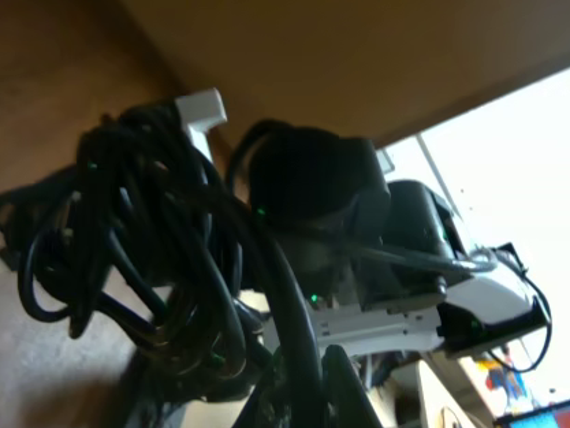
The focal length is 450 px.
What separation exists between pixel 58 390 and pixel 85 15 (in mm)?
574

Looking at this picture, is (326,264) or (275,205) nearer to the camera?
(275,205)

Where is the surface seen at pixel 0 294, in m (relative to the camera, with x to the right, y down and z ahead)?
(-0.272, 0.077, 0.444)

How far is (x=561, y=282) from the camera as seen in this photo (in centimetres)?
265.0

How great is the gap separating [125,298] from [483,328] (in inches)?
16.34

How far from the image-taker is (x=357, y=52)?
81.1cm

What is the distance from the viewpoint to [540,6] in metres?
0.693

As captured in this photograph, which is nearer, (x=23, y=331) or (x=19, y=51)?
(x=23, y=331)

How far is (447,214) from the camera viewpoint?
32.4 cm

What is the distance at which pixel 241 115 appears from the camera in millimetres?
936

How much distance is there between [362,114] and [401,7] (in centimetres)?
20.7

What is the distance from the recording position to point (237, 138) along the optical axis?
96.9 centimetres

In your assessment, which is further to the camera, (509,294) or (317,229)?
(509,294)

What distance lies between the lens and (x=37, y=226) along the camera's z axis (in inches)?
9.94

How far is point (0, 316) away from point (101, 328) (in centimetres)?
11.1

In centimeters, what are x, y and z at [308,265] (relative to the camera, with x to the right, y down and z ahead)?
(1.4, 3.0, 25.7)

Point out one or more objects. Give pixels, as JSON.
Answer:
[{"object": "cables", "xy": [153, 238]}]

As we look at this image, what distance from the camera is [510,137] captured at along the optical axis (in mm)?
2331
